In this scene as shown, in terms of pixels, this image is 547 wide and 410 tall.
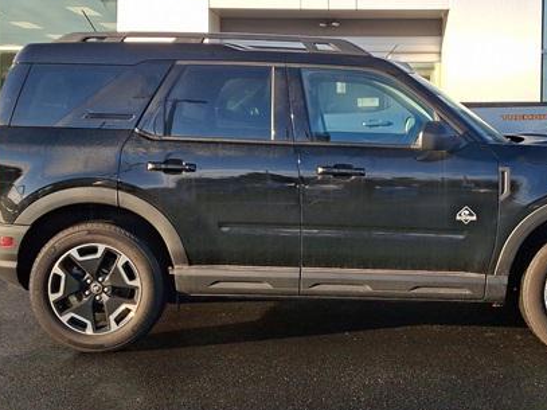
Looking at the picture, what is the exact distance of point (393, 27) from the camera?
11717mm

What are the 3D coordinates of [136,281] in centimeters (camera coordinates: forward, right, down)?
(409, -86, 48)

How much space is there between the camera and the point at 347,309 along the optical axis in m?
4.98

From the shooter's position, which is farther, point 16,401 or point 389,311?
point 389,311

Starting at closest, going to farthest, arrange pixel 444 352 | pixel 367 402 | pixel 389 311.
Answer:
pixel 367 402 → pixel 444 352 → pixel 389 311

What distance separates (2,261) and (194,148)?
1435 mm

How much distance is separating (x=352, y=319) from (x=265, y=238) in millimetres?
1231

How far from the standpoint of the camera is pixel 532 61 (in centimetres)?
1026

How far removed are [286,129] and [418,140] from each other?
0.83m

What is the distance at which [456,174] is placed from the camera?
12.3 ft

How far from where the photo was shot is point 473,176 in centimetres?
375

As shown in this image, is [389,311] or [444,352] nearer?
[444,352]

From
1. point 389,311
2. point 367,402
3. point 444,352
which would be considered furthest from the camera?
point 389,311

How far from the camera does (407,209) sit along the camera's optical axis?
3.79m

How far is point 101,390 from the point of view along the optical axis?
144 inches

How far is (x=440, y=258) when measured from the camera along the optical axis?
3822 mm

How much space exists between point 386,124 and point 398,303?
5.99 feet

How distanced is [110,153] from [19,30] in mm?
10209

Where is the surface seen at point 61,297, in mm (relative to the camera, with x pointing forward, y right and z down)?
(4128, -1326, 578)

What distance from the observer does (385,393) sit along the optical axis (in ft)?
11.4

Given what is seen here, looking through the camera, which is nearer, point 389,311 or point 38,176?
point 38,176

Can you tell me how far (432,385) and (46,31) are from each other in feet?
38.0

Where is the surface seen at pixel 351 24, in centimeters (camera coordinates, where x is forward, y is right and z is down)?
(1170, 148, -342)
